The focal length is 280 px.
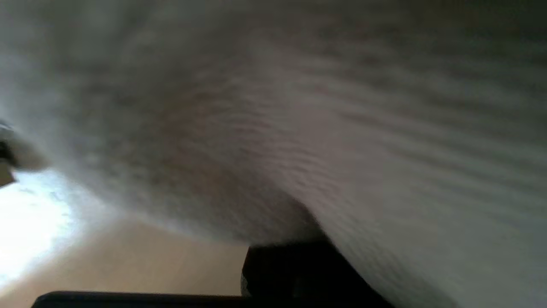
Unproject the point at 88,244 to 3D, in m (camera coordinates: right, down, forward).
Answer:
(-0.330, 0.158, 0.487)

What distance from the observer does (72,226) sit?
0.489m

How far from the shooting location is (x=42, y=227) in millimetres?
534

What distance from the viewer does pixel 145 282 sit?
44.7cm

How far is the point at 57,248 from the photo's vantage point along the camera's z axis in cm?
53.7

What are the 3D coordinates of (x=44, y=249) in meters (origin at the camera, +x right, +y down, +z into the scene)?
(-0.472, 0.194, 0.563)

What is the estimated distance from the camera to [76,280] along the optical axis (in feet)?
1.810

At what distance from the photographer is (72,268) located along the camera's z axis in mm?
540

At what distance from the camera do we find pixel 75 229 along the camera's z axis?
1.594 ft

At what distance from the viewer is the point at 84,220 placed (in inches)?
18.35

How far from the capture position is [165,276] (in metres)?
0.420
